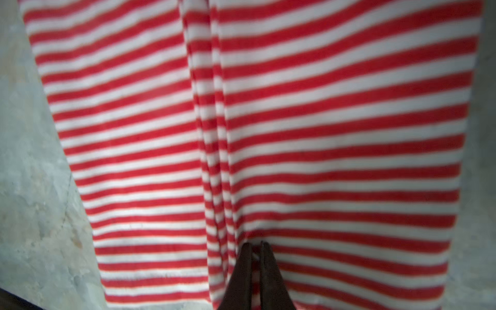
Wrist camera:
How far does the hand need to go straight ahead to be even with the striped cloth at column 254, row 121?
Approx. 2 centimetres.

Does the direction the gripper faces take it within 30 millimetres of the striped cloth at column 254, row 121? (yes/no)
No.

